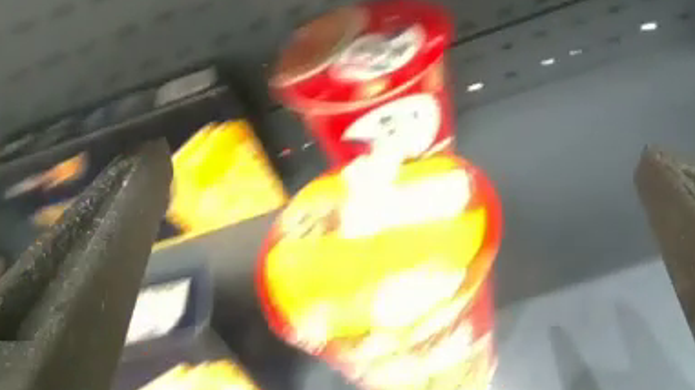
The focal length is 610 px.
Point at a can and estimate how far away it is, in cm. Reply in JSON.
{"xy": [358, 79], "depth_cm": 30.6}
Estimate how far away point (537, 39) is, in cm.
39.7
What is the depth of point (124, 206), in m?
0.093
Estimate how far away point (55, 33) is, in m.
0.338
